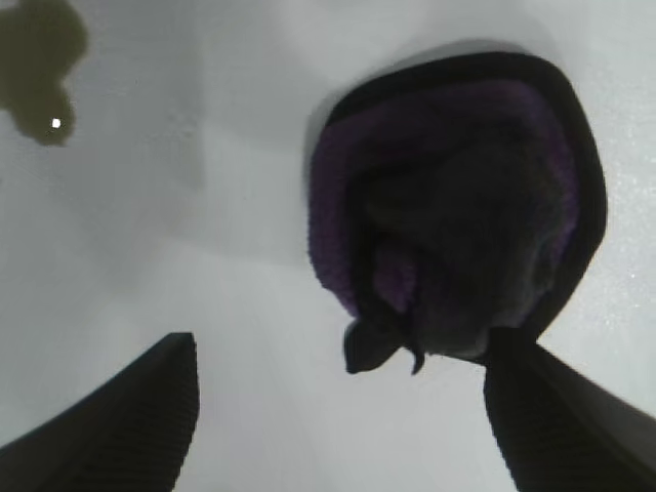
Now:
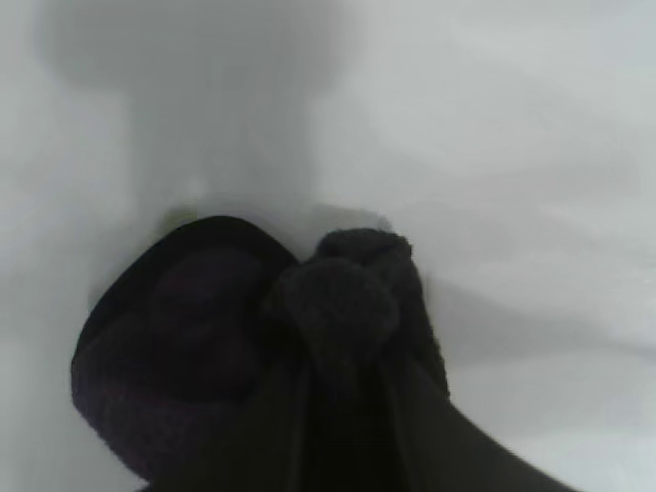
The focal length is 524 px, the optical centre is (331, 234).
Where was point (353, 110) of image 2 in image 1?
out of view
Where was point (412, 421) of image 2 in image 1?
on the gripper
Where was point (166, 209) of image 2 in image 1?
out of view
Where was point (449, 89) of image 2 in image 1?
out of view
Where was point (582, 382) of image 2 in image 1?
[292, 75]
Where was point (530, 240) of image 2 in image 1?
out of view
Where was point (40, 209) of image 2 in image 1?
out of view
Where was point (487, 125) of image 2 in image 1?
out of view
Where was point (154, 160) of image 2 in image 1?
out of view
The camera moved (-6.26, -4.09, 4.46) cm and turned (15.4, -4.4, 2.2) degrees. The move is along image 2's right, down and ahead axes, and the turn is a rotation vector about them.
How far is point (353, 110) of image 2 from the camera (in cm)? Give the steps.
Same point in image 1: out of view, so can't triangulate
Depth by eye: about 14.1 cm
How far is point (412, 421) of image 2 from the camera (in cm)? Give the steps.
Same point in image 1: it moves with the camera, so can't triangulate
Depth by eye: about 8.0 cm
